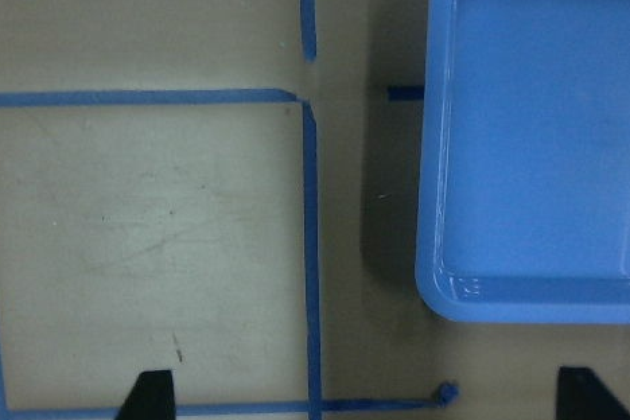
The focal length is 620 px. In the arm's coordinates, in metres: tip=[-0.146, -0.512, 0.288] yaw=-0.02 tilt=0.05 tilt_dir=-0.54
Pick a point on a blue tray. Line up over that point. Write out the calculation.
Blue tray: pixel (583, 163)
Going straight down, the gripper lands at: (323, 176)
Offset right in the picture ≈ 0.191 m
Offset up in the picture ≈ 0.004 m
Picture right, in the arm's axes = (cos(yaw), sin(yaw)) = (cos(-0.02), sin(-0.02)) = (1.000, -0.020)
Picture up, in the arm's axes = (-sin(yaw), cos(yaw)) = (0.020, 1.000)
Move = offset right * picture right + offset up * picture up = 0.191 * (1.000, -0.020) + 0.004 * (0.020, 1.000) = (0.191, 0.000) m
New position = tip + move = (-0.146, -0.512) + (0.191, 0.000) = (0.045, -0.512) m
Length of the move = sqrt(0.191^2 + 0.000^2) = 0.191 m
Lined up before the move (within 0.02 m)? 0.191 >= 0.02, so no
